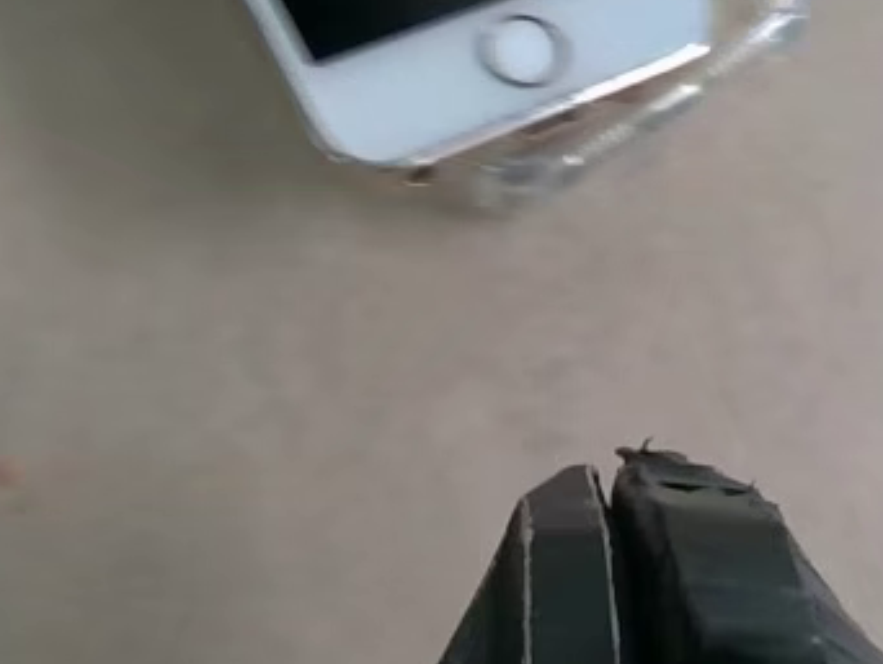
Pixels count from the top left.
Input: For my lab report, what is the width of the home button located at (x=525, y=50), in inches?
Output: 0.4 in
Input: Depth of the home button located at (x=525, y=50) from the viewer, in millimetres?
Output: 129 mm
